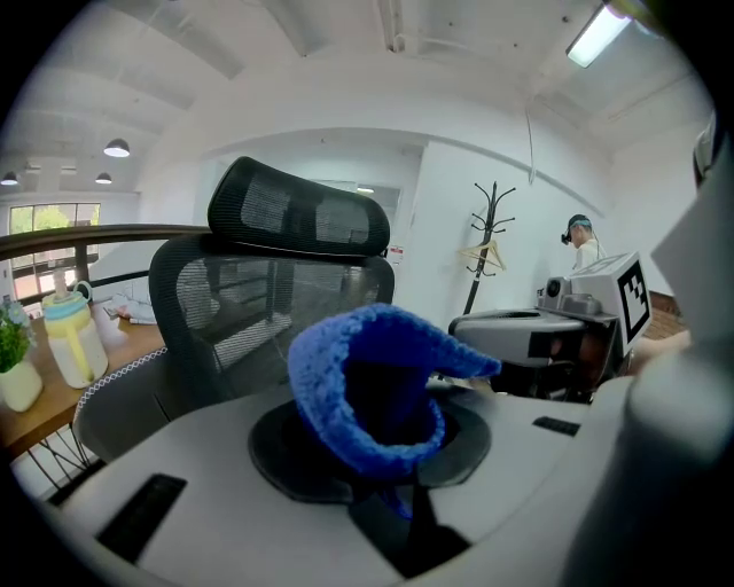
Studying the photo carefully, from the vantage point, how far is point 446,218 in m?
1.346

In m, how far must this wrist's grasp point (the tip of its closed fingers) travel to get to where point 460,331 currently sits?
0.073

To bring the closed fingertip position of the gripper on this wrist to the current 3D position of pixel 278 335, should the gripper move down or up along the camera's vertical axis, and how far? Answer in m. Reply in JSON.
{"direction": "down", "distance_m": 0.031}

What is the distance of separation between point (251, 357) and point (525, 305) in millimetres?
2063

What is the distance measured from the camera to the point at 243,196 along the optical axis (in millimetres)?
208

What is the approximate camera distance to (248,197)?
0.216 m

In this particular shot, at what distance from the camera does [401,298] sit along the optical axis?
157.2 centimetres

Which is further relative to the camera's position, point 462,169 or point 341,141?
point 341,141

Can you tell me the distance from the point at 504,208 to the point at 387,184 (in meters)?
2.447

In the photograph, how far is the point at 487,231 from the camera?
1.097 meters

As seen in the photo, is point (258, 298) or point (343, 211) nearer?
point (258, 298)

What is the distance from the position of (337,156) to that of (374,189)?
1.056 meters

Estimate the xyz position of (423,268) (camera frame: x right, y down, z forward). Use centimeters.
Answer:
(52.4, -19.1, 147.3)

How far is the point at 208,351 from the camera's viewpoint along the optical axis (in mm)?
209

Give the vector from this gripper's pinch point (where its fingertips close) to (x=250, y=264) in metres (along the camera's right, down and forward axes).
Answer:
(-0.196, -0.097, 0.146)

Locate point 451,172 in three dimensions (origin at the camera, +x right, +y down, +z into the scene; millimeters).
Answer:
(763, -1036, 1252)

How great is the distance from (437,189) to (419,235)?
44.3 centimetres

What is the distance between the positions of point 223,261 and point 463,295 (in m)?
1.651

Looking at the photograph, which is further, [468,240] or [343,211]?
[468,240]

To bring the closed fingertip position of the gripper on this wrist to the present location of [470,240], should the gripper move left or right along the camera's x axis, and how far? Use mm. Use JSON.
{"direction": "right", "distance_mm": 917}

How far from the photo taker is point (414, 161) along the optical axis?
9.418ft

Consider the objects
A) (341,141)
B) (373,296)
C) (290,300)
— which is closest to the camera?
(290,300)

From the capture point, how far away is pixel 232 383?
0.773 ft

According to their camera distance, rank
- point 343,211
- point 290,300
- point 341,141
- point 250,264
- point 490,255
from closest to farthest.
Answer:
point 250,264 → point 290,300 → point 343,211 → point 490,255 → point 341,141

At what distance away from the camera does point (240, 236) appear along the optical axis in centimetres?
22.3

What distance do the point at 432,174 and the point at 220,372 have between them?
178.0 cm

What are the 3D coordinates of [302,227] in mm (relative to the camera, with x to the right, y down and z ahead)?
(-119, -121, 312)
